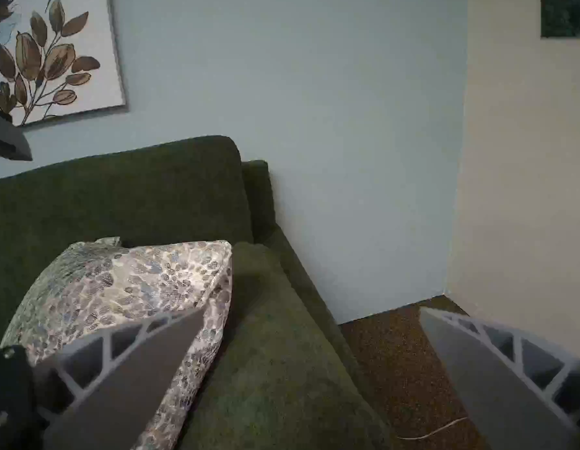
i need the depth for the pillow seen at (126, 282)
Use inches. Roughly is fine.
It's 12in away.
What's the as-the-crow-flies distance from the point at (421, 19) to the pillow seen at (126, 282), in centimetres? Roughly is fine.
approx 121cm
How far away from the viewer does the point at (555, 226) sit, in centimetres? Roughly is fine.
About 87cm from the camera.
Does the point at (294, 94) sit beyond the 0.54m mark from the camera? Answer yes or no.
yes
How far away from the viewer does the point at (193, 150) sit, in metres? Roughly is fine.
I'd estimate 0.70m.
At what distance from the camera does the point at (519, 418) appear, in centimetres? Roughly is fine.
It's roughly 6cm from the lens.
